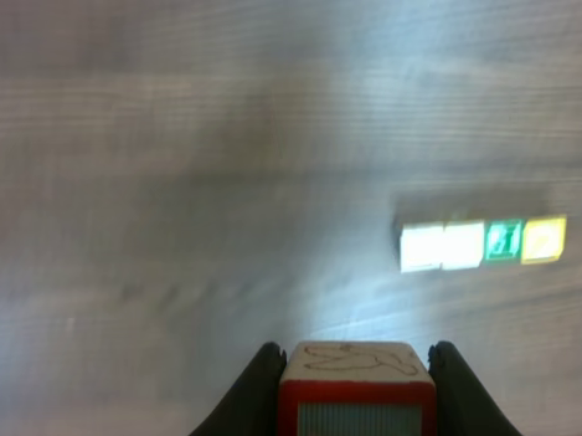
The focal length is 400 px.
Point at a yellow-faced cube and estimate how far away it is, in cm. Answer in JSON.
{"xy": [544, 230], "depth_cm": 29.4}
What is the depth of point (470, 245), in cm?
29.5
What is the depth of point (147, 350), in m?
0.348
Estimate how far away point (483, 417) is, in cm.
6.2
